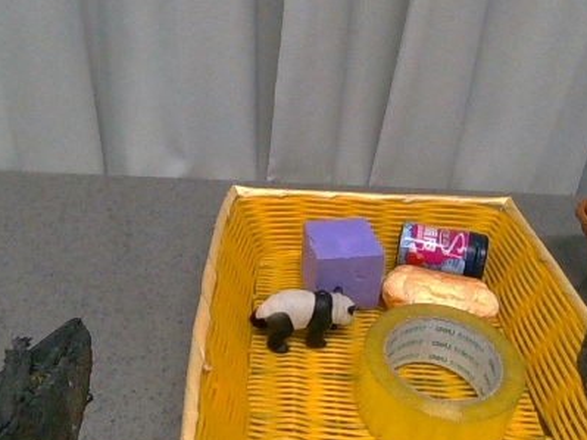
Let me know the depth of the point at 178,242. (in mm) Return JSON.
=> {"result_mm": 598}
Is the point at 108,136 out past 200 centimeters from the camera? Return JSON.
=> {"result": false}
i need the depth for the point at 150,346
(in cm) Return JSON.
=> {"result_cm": 47.3}
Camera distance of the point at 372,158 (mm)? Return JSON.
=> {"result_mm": 712}
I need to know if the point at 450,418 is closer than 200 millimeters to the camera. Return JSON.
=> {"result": false}
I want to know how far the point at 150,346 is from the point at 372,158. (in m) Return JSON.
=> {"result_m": 0.365}
